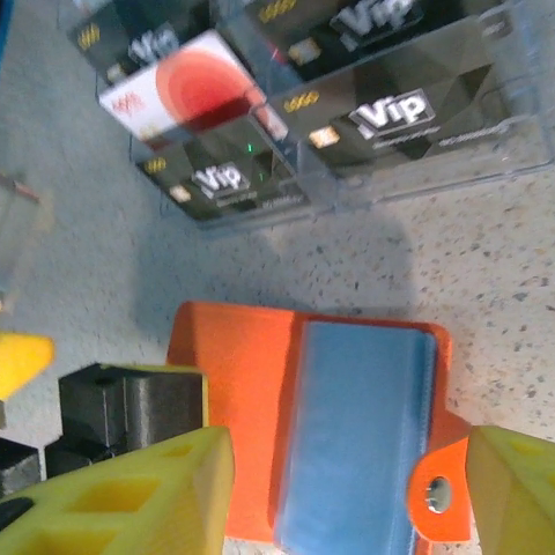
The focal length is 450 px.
Q: How far is it, along the gripper's heading, from the fingertips to the card holder at pixel [353, 428]? In millimeters, please.
A: 63 mm
Q: is it lined up with the card holder at pixel [353, 428] within 20 mm or not
A: no
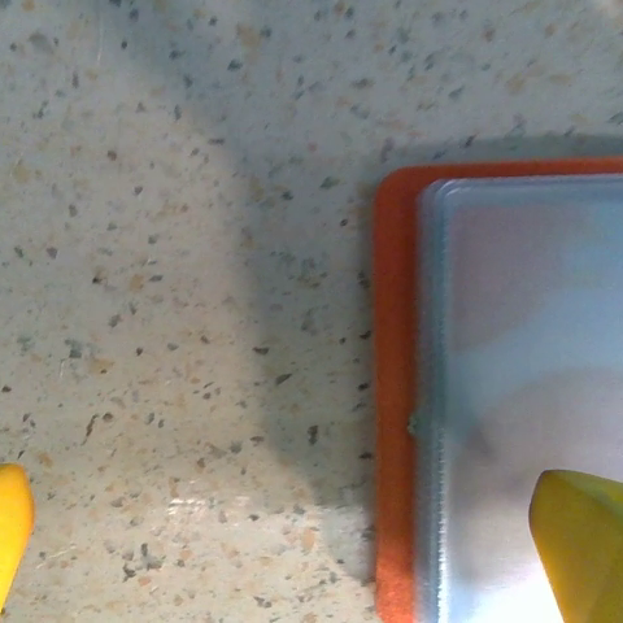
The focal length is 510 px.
Q: How far is it, along the gripper's heading, from the fingertips to the card holder at pixel [392, 390]? In millimeters, please.
A: 20 mm
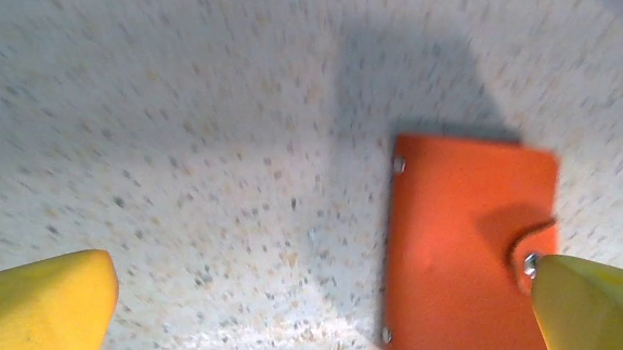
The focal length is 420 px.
Q: How far is it, along the gripper's heading, from the fingertips to the card holder at pixel [469, 253]? In millimeters, please.
A: 71 mm
